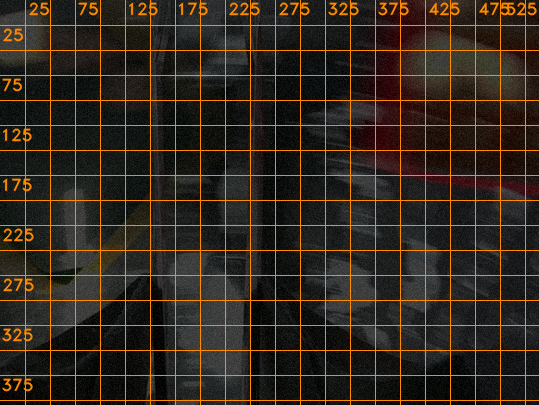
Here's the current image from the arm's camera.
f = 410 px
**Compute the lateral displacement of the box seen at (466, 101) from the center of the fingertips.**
Right by 0.178 meters

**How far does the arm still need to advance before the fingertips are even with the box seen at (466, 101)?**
0.163 meters

